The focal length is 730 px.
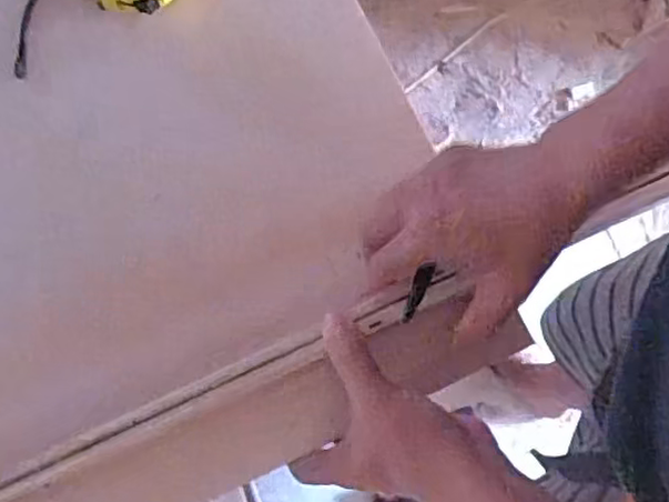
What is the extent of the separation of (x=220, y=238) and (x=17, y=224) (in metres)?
0.159

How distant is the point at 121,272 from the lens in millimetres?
557

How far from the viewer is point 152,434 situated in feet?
1.536

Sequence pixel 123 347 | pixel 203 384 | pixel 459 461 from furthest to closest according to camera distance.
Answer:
pixel 123 347, pixel 203 384, pixel 459 461

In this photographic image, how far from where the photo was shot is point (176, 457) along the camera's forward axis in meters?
0.482

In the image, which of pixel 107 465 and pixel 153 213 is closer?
pixel 107 465

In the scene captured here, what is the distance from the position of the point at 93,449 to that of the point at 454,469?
8.66 inches

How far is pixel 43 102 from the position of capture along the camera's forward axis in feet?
1.869

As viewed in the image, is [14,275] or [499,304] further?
[14,275]

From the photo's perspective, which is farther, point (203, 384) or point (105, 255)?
point (105, 255)

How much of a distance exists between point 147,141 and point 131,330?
146 millimetres

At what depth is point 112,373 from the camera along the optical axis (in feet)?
1.778

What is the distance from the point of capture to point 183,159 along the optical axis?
572 mm

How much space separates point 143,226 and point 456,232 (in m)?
0.250

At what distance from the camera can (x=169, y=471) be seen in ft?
1.590

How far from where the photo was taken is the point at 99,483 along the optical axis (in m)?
0.467

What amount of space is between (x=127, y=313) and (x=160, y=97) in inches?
6.72

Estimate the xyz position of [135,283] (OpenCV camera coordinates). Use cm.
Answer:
(-15.1, 2.5, 55.7)

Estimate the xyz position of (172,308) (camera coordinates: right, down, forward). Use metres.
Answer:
(-0.123, 0.043, 0.558)

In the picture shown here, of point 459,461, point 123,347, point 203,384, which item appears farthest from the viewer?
point 123,347

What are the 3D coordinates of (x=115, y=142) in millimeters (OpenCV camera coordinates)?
(-170, -84, 568)

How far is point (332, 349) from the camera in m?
0.457

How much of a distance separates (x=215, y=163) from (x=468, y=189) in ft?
0.727
